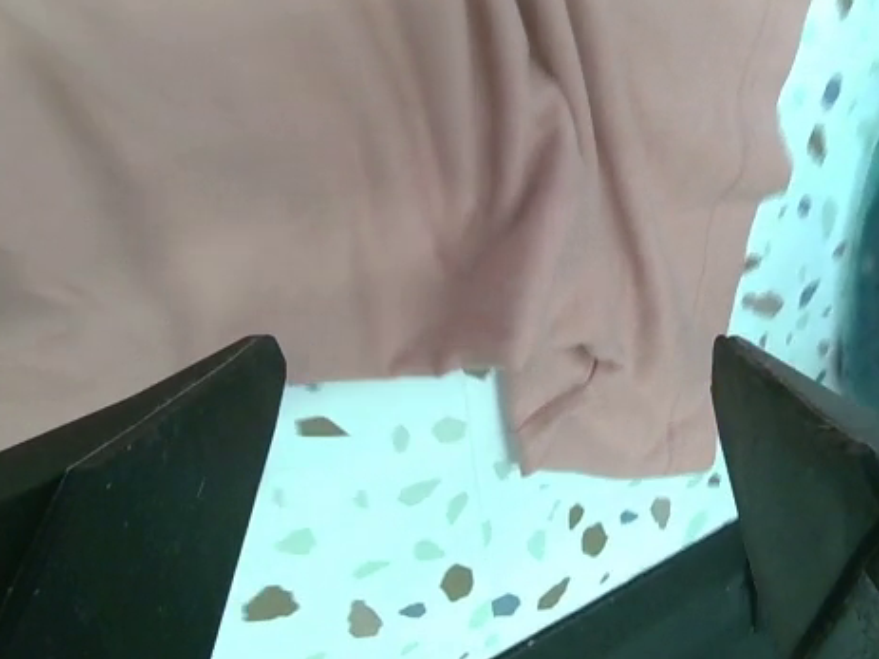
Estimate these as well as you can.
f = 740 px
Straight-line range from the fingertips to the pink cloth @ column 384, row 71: 12 cm.
